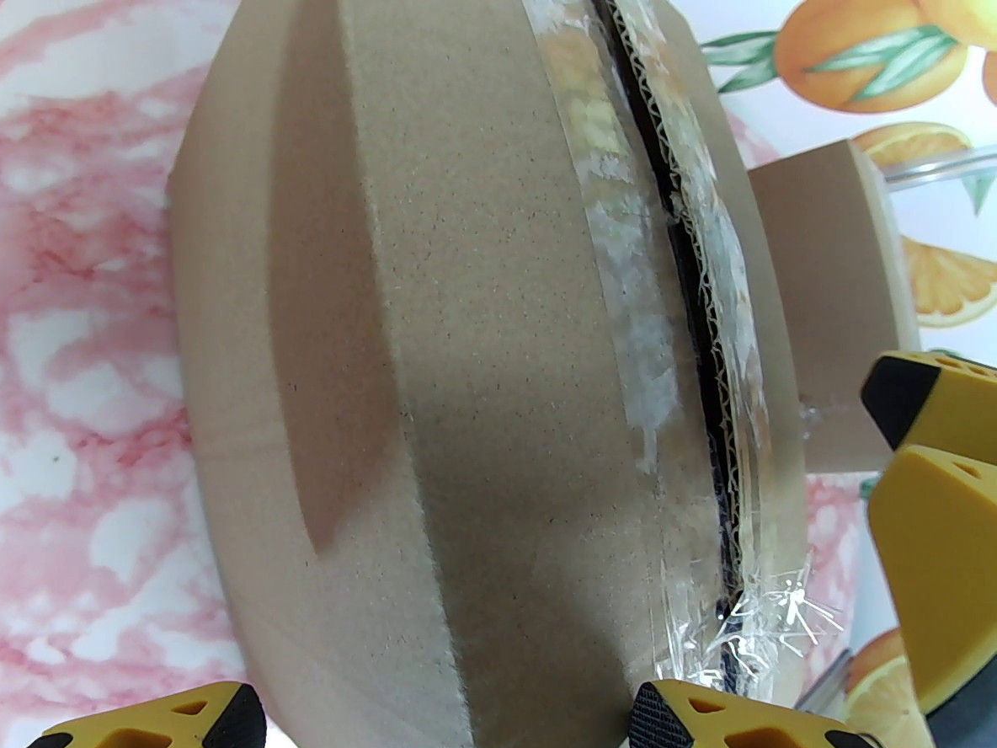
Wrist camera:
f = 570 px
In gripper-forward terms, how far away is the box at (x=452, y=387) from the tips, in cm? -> 0.9
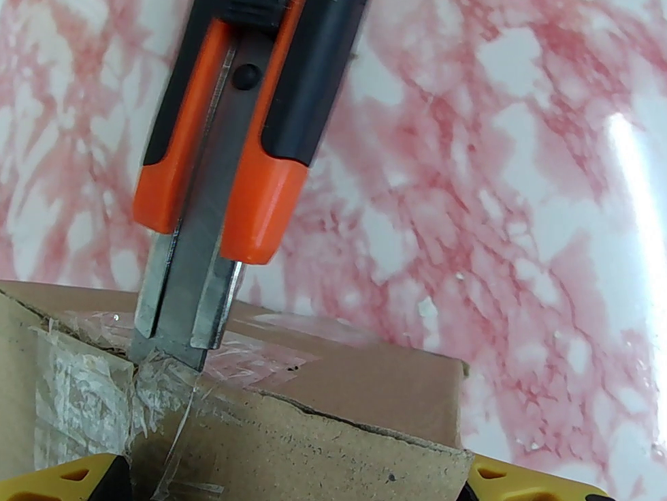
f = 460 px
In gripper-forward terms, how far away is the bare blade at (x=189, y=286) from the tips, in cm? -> 1.1
